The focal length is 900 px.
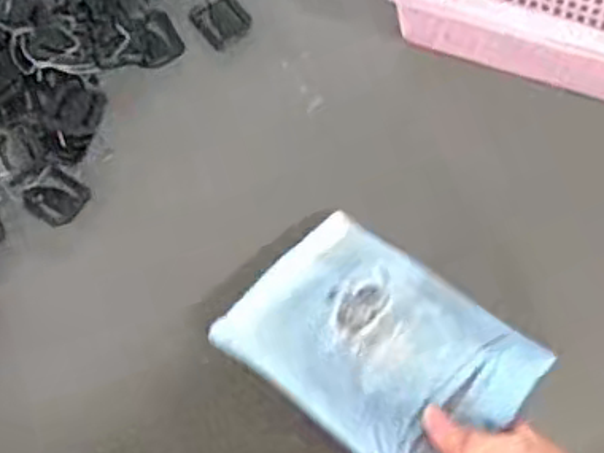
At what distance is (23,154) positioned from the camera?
61.0 centimetres

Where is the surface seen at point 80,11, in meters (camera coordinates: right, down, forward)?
(-0.159, -0.154, 0.633)

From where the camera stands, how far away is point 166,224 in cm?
60.7

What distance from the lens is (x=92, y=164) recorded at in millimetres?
614

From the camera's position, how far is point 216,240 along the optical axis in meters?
0.606

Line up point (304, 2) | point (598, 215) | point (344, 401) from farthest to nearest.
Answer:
point (598, 215)
point (304, 2)
point (344, 401)

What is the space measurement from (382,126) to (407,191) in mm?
50

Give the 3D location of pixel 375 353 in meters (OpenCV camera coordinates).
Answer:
(0.041, 0.071, 0.510)

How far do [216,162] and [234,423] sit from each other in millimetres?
175

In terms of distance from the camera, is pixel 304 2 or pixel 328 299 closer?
pixel 328 299

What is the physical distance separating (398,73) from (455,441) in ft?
0.897

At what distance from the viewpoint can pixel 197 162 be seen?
61.8cm

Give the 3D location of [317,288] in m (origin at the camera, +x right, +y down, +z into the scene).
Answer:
(0.009, 0.037, 0.540)

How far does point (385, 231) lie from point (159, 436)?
0.197 m

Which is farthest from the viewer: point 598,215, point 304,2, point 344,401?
point 598,215

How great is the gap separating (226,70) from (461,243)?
0.674ft

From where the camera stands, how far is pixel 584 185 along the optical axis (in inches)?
37.41

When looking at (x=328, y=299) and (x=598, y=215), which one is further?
(x=598, y=215)

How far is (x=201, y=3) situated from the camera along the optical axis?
650 millimetres

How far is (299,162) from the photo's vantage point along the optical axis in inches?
24.23

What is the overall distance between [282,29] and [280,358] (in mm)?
255

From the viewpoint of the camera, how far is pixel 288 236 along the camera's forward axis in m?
0.602
